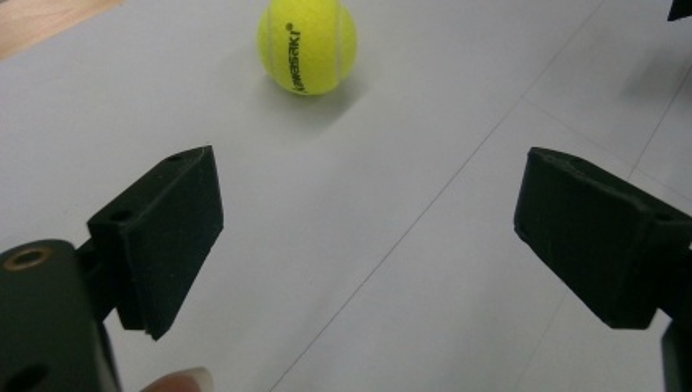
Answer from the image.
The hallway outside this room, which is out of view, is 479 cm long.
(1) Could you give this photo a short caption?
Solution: Tennis ball beyond a robot gripper
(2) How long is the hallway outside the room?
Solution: The hallway is 479 cm long.
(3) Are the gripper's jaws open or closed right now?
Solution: The gripper is open, with a wide gap between its two dark jaws.
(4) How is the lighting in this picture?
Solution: The lighting is soft and a little dim, with only faint shadows on the pale surface.
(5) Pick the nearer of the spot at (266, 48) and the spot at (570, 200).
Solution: the spot at (570, 200)
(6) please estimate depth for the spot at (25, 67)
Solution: 25.3 cm
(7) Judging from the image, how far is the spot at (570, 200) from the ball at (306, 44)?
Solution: 17.4 cm
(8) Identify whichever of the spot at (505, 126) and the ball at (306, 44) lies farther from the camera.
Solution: the spot at (505, 126)
